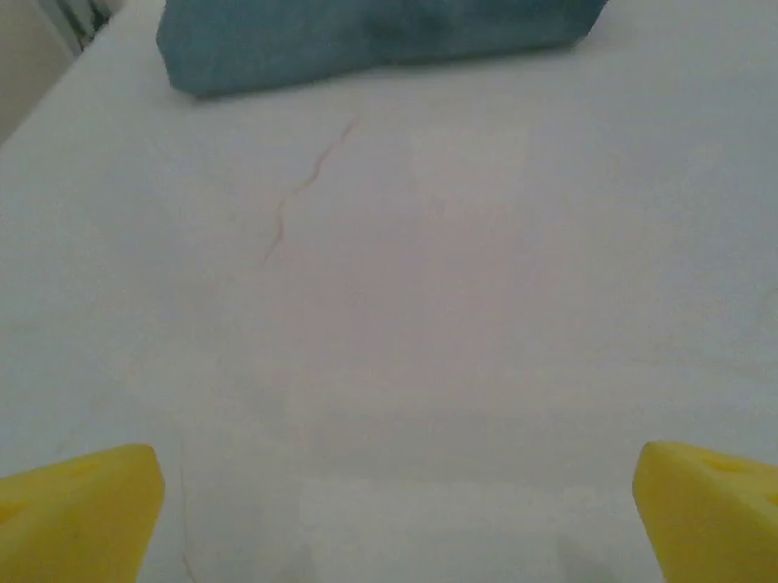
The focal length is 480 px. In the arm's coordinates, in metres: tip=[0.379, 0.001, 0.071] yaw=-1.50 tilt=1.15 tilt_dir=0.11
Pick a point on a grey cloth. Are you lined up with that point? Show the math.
Grey cloth: at (223, 47)
Spot straight below the gripper: (414, 530)
Error right in the picture ≈ -0.089 m
Error up in the picture ≈ 0.225 m
Picture right, in the arm's axes = (cos(yaw), sin(yaw)) = (cos(-1.50), sin(-1.50)) = (0.071, -0.997)
Picture up, in the arm's axes = (-sin(yaw), cos(yaw)) = (0.997, 0.071)
Move = error right · picture right + error up · picture up = -0.089 · (0.071, -0.997) + 0.225 · (0.997, 0.071) = (0.218, 0.105) m
Target = tip + move = (0.379, 0.001) + (0.218, 0.105) = (0.597, 0.106) m
Distance to move = √(0.218² + 0.105²) = 0.242 m
Lined up (within 0.02 m)? 0.242 ≥ 0.02, so no
